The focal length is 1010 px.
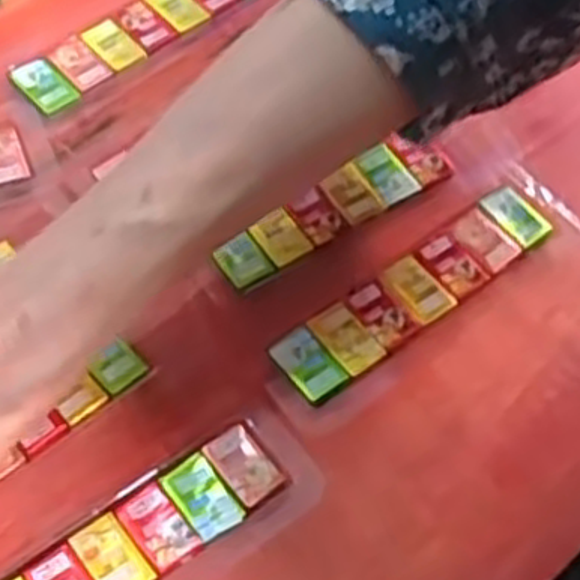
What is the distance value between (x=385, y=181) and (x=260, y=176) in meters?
0.112

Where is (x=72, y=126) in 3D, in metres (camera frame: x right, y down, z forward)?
(-0.085, -0.064, 0.390)

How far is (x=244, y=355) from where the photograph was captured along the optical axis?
34.4 centimetres

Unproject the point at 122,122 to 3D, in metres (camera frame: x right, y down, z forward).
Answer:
(-0.066, -0.066, 0.395)

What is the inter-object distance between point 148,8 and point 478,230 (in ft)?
0.539

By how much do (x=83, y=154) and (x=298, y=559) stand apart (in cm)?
17.5

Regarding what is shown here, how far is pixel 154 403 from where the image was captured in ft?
1.090

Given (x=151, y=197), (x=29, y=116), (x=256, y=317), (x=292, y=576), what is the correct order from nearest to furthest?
(x=151, y=197) → (x=292, y=576) → (x=256, y=317) → (x=29, y=116)

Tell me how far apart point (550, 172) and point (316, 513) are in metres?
0.175

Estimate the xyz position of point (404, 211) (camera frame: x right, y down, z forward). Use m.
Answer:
(0.042, -0.029, 0.386)

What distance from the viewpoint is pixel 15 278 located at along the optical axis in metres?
0.278

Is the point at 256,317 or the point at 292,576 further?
the point at 256,317

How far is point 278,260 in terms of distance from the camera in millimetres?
366

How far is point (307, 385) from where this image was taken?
340 millimetres

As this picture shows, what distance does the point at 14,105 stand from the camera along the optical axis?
1.271ft

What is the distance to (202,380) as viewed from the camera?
339 millimetres

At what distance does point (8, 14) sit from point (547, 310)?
0.800 ft

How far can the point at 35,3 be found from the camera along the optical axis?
0.416m

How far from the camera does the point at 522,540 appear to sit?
1.086 feet

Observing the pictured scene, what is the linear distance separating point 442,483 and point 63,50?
22.3cm

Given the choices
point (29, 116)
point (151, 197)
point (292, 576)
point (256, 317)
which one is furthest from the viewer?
point (29, 116)

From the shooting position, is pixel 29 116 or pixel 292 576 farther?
pixel 29 116

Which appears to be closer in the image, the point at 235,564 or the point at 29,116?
the point at 235,564
